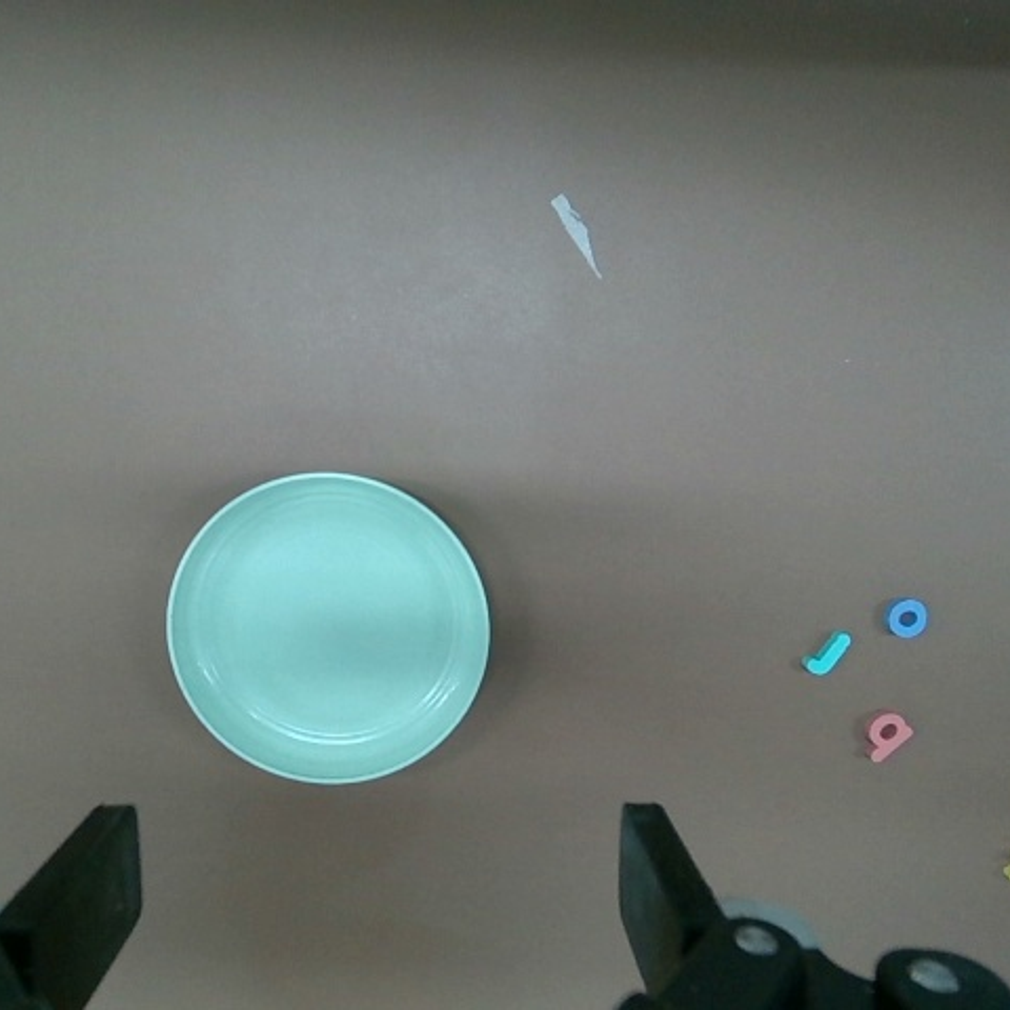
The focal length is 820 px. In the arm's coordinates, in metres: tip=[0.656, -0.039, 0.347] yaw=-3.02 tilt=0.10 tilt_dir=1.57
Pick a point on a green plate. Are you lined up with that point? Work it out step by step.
Green plate: pixel (327, 619)
Spot straight below the gripper: (422, 515)
Error right in the image ≈ -0.063 m
Error up in the image ≈ -0.069 m
Image right, in the arm's axes = (cos(yaw), sin(yaw)) = (cos(-3.02), sin(-3.02)) = (-0.993, -0.121)
Image up, in the arm's axes = (-sin(yaw), cos(yaw)) = (0.121, -0.993)
Move = error right × image right + error up × image up = -0.063 × (-0.993, -0.121) + (-0.069) × (0.121, -0.993) = (0.054, 0.076) m
Goal = tip + move = (0.656, -0.039) + (0.054, 0.076) = (0.710, 0.037) m
Distance to move = √(0.054² + 0.076²) = 0.093 m
Lined up (within 0.02 m)? 0.093 ≥ 0.02, so no
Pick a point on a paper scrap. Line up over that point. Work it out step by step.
Paper scrap: pixel (560, 200)
Spot straight below the gripper: (422, 515)
Error right in the image ≈ 0.086 m
Error up in the image ≈ 0.183 m
Image right, in the arm's axes = (cos(yaw), sin(yaw)) = (cos(-3.02), sin(-3.02)) = (-0.993, -0.121)
Image up, in the arm's axes = (-sin(yaw), cos(yaw)) = (0.121, -0.993)
Move = error right × image right + error up × image up = 0.086 × (-0.993, -0.121) + 0.183 × (0.121, -0.993) = (-0.063, -0.192) m
Goal = tip + move = (0.656, -0.039) + (-0.063, -0.192) = (0.593, -0.231) m
Distance to move = √((-0.063)² + (-0.192)²) = 0.202 m
Lined up to begin with (within 0.02 m)? 0.202 ≥ 0.02, so no
